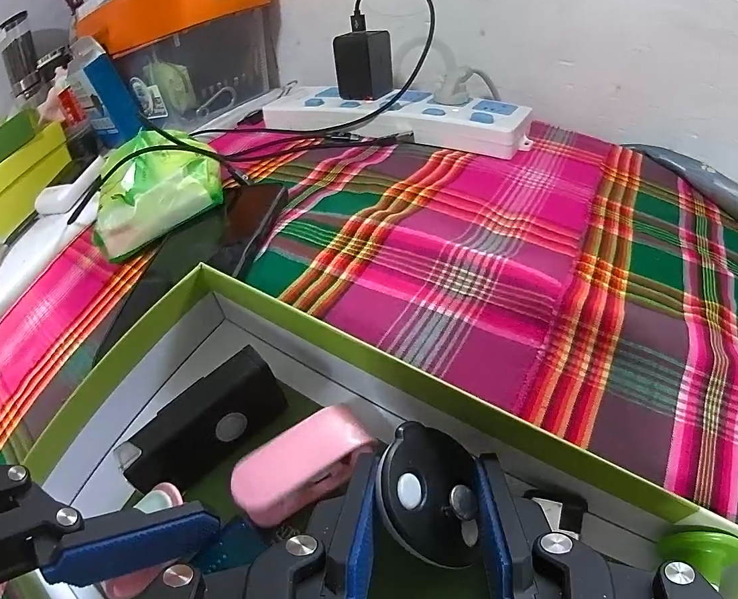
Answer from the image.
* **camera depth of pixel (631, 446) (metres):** 0.128
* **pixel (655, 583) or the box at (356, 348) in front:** pixel (655, 583)
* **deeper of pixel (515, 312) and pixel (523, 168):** pixel (523, 168)
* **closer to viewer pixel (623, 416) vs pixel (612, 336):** pixel (623, 416)
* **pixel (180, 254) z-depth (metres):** 0.235
